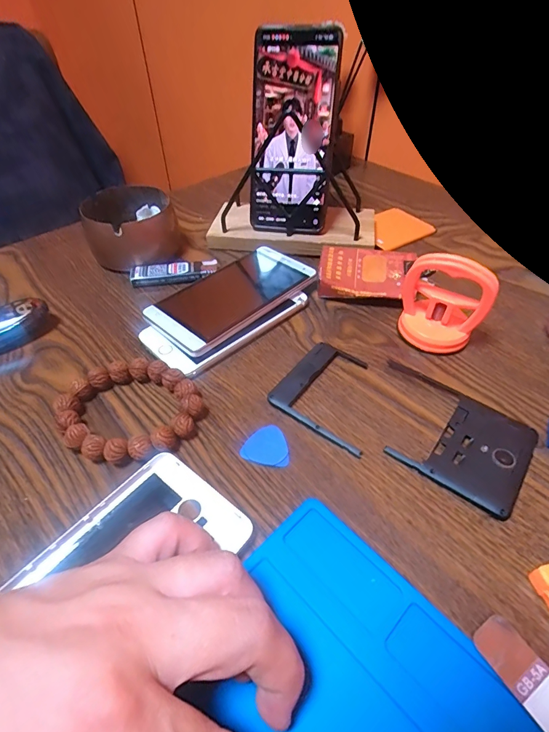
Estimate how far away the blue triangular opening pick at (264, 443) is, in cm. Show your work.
Opposite edges: (239, 450), (289, 449)
Real size ≈ 3.1 cm
Apparent size = √((289 - 239)² + (450 - 449)²) = 50 px
Focal length ≈ 390 px
Depth = focal length × real size / apparent size = 390 × 3.1 / 50 = 24.2 cm
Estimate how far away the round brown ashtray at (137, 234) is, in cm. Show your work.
Opposite edges: (86, 240), (175, 214)
Real size ≈ 8.9 cm
Apparent size = √((175 - 86)² + (240 - 214)²) = 93 px
Depth = focal length × real size / apparent size = 390 × 8.9 / 93 = 37.3 cm
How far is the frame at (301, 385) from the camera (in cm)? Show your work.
Opposite edges: (267, 397), (361, 453)
Real size ≈ 7.7 cm
Apparent size = √((361 - 267)² + (453 - 397)²) = 109 px
Depth = focal length × real size / apparent size = 390 × 7.7 / 109 = 27.6 cm
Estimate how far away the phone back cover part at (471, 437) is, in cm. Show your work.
Opposite edges: (389, 366), (538, 440)
Real size ≈ 10.8 cm
Apparent size = √((538 - 389)² + (440 - 366)²) = 166 px
Depth = focal length × real size / apparent size = 390 × 10.8 / 166 = 25.4 cm
